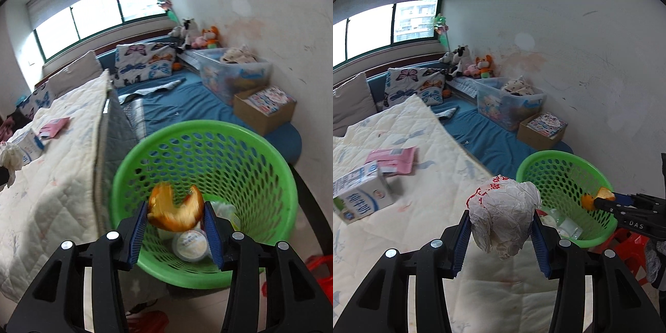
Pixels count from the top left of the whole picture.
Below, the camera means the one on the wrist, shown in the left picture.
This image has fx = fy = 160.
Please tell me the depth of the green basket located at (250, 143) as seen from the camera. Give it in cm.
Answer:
24 cm.
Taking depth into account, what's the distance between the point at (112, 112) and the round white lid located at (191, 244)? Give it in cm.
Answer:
35 cm.
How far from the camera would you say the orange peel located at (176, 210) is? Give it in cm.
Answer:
11 cm.
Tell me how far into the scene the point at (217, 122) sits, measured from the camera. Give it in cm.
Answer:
27 cm.
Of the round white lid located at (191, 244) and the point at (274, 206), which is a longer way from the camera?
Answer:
The round white lid located at (191, 244).
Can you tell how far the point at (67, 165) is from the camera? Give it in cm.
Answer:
23 cm.
